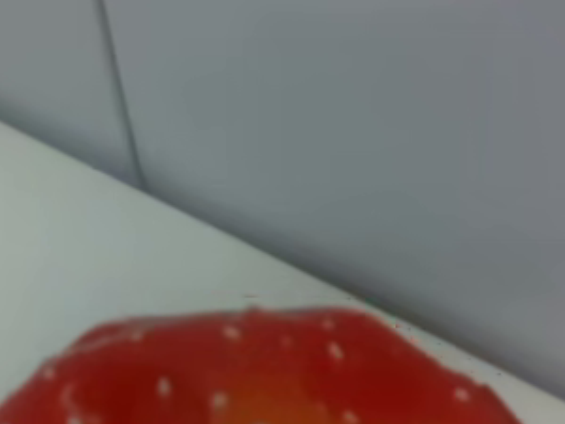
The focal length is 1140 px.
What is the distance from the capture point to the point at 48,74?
1.008ft

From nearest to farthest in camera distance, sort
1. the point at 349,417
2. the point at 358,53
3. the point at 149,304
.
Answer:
the point at 349,417
the point at 358,53
the point at 149,304

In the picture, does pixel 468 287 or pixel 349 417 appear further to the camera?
pixel 468 287

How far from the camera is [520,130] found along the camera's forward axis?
218 mm

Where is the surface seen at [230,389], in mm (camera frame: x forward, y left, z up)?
(90, 4, -14)

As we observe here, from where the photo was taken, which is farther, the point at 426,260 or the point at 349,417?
the point at 426,260

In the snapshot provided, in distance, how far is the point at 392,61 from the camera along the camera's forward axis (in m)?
0.223

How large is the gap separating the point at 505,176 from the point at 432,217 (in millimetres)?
28

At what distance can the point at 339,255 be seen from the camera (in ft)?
0.948

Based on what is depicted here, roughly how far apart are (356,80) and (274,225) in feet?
0.241

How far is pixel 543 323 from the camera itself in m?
0.261

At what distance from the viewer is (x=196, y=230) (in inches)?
12.20

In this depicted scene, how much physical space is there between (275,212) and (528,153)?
0.085 m

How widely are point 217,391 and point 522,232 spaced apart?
0.530 ft

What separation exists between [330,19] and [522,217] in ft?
0.186

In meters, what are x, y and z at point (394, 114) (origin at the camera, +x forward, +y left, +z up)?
(0.234, -0.022, 0.020)

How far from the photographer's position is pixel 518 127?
21.7cm

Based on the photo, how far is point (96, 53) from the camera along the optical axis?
11.19 inches

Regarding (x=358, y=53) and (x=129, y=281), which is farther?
(x=129, y=281)

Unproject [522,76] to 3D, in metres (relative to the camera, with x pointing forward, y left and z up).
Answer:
(0.207, -0.042, 0.024)

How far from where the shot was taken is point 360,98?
0.236 m

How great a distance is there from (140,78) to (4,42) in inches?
2.01

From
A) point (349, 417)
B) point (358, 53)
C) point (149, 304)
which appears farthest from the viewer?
point (149, 304)
